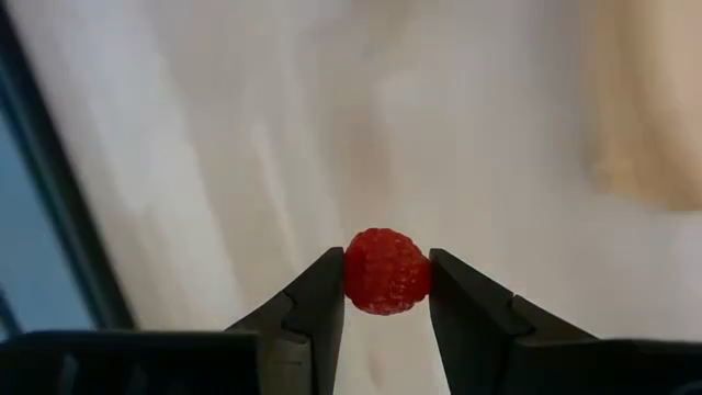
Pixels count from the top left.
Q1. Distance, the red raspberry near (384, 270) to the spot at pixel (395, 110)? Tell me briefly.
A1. Around 169 millimeters.

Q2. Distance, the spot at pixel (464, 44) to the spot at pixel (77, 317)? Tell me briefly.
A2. Around 359 millimeters.

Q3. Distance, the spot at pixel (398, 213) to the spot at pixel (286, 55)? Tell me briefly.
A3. Around 134 millimeters.

